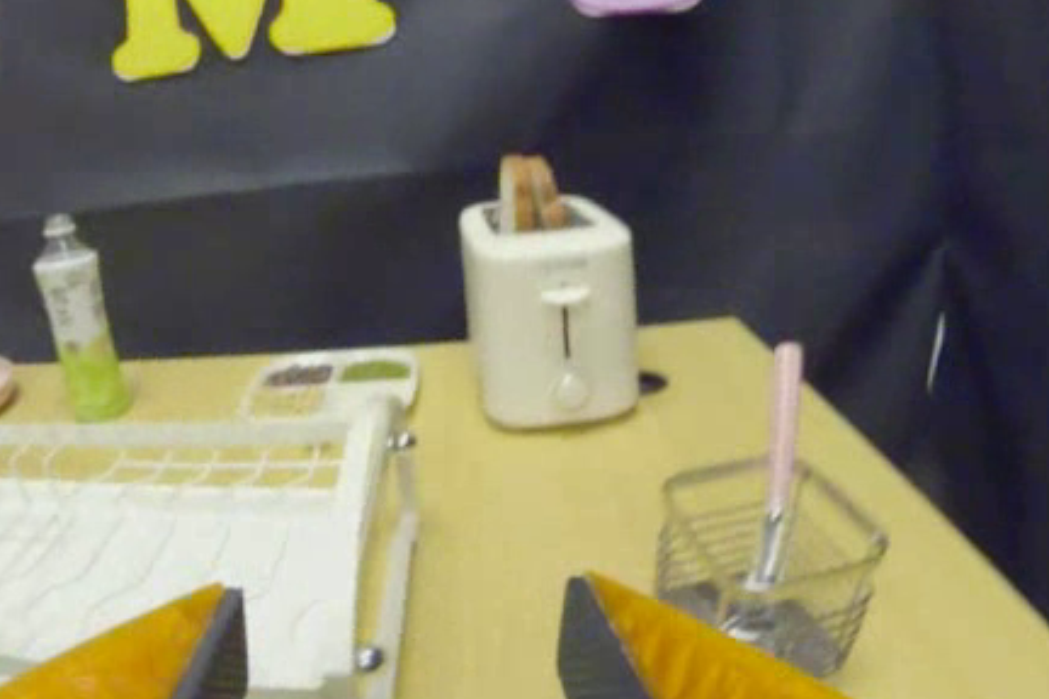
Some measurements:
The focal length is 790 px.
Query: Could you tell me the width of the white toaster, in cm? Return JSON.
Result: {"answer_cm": 12.7}
